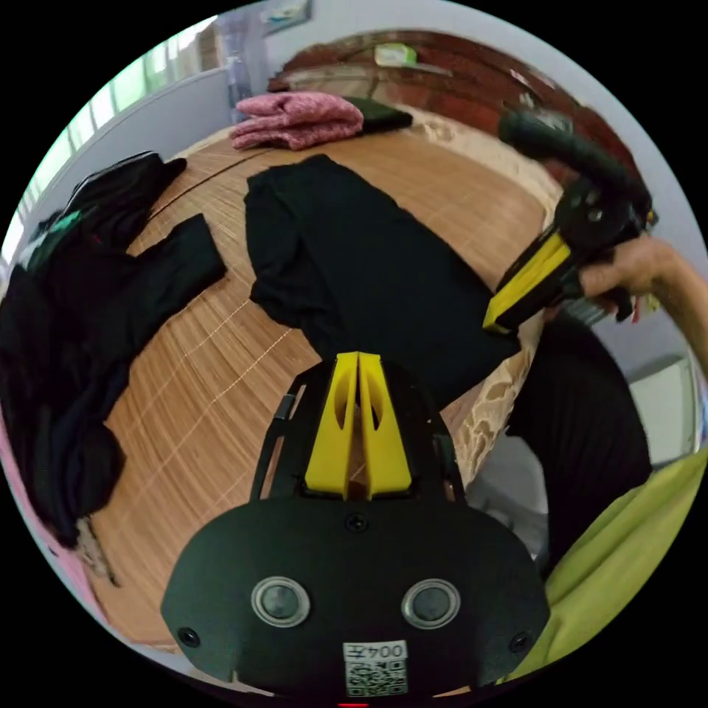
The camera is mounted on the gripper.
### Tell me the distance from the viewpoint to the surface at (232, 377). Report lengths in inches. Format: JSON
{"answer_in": 8.4}

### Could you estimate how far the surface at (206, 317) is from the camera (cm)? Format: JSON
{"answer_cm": 23.8}

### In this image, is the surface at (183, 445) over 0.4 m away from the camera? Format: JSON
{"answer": false}

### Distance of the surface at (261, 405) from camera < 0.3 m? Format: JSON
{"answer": true}

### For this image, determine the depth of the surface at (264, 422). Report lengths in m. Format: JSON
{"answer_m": 0.198}

